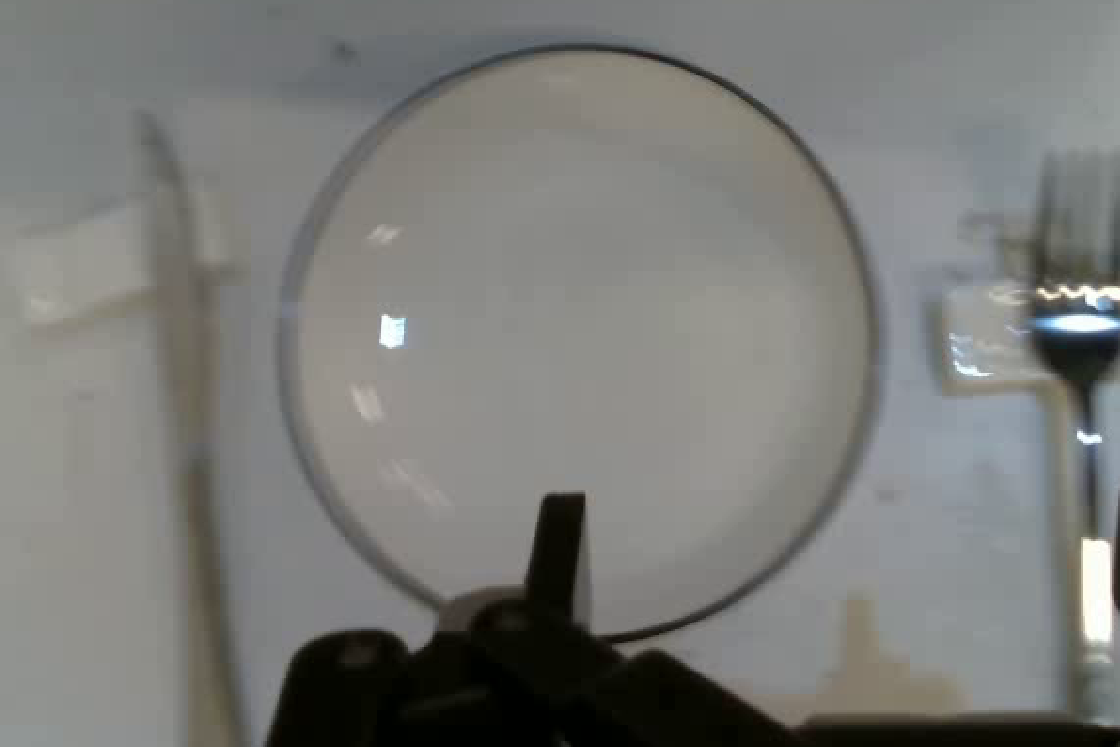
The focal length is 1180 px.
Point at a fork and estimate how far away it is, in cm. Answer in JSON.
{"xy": [1079, 326], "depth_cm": 36.2}
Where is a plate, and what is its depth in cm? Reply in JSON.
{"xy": [577, 277], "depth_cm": 39.0}
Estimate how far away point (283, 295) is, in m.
0.396
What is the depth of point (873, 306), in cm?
37.1
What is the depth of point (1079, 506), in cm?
35.7
